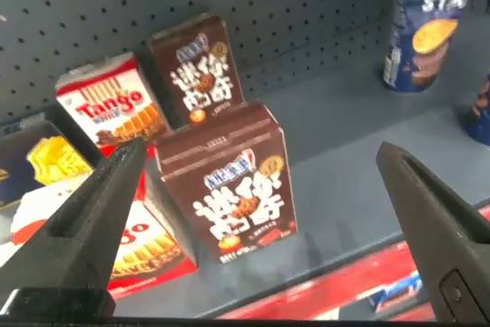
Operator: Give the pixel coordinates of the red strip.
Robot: (329,291)
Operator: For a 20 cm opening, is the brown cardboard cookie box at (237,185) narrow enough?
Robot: Yes.
